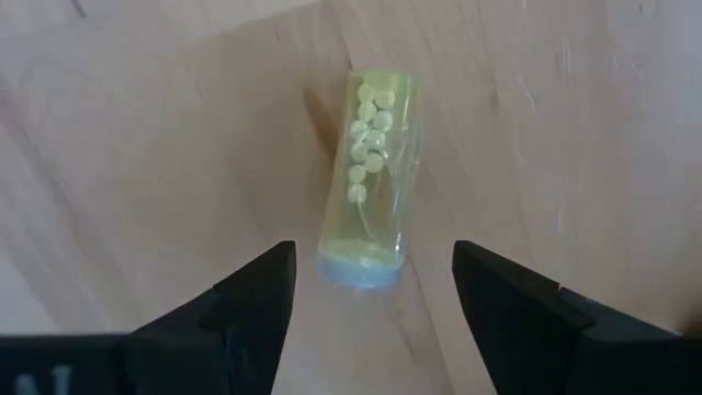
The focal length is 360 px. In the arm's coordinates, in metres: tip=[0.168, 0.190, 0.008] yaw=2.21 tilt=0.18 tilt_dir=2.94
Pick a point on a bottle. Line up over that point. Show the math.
Bottle: pixel (370, 177)
Going straight down, the gripper lands at: (381, 249)
Error right in the picture ≈ -0.003 m
Error up in the picture ≈ 0.022 m
Picture right, in the arm's axes = (cos(yaw), sin(yaw)) = (cos(2.21), sin(2.21)) = (-0.597, 0.803)
Picture up, in the arm's axes = (-sin(yaw), cos(yaw)) = (-0.803, -0.597)
Move = error right × picture right + error up × picture up = -0.003 × (-0.597, 0.803) + 0.022 × (-0.803, -0.597) = (-0.016, -0.016) m
Goal = tip + move = (0.168, 0.190) + (-0.016, -0.016) = (0.152, 0.174) m
Length of the move = √((-0.016)² + (-0.016)²) = 0.023 m
Lined up before the move (within 0.02 m)? 0.023 ≥ 0.02, so no
